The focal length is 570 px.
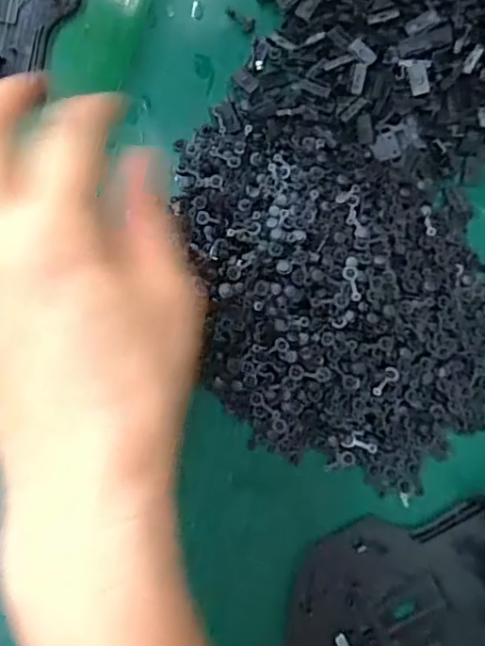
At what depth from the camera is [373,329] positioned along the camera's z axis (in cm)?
25.6

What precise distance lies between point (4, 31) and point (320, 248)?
18.9cm

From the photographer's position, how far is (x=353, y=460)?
27.5 cm

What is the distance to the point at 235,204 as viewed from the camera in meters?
0.249

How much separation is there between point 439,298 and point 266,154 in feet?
0.326

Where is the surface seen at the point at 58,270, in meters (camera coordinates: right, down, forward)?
(-0.050, -0.015, 0.150)

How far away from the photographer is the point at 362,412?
10.66 inches

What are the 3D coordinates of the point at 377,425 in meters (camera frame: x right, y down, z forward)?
(0.055, 0.040, 0.274)

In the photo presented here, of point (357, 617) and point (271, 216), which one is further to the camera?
point (357, 617)

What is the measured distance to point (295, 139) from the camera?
0.259 metres

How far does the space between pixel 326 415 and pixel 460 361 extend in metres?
0.065

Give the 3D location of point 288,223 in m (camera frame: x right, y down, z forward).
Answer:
(0.018, -0.044, 0.246)

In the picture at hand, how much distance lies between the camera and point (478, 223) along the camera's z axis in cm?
28.9

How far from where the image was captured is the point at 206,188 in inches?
10.12

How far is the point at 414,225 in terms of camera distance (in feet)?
0.891

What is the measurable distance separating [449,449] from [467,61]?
0.172m

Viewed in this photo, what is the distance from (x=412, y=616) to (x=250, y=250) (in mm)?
167

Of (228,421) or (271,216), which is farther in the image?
(228,421)

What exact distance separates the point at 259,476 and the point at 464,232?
0.148m

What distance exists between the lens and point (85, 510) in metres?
0.154

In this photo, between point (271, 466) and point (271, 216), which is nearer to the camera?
point (271, 216)
